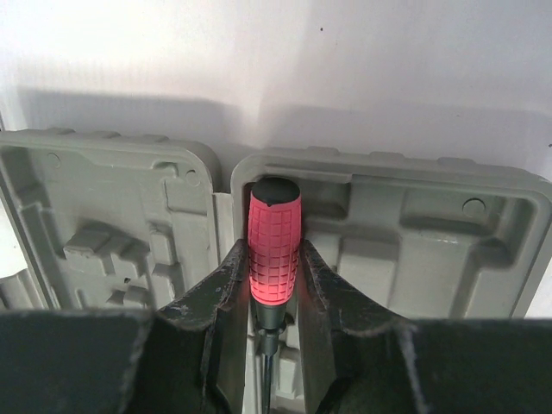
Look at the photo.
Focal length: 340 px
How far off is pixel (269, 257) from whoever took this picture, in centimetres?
13.5
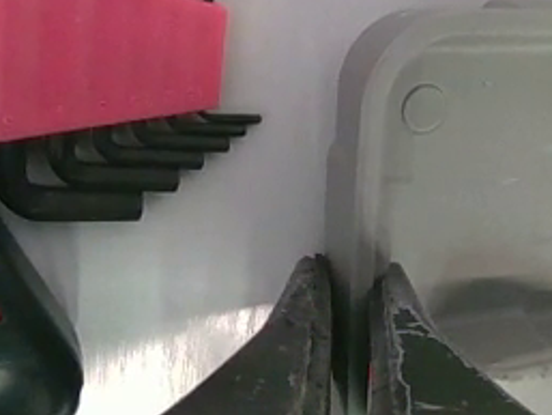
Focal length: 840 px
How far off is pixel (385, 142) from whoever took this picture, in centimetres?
14.3
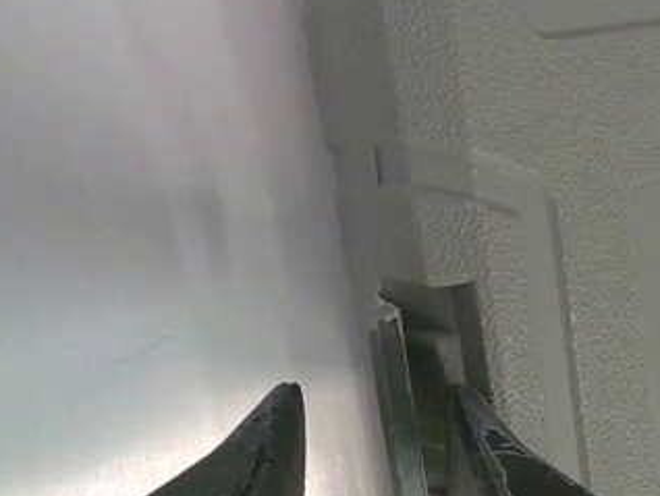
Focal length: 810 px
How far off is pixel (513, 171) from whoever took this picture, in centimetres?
15.5
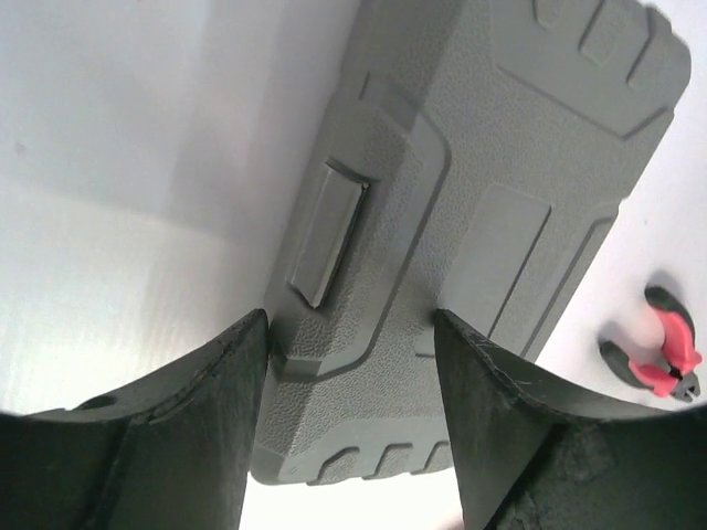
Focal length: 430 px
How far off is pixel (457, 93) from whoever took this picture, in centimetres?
11.3
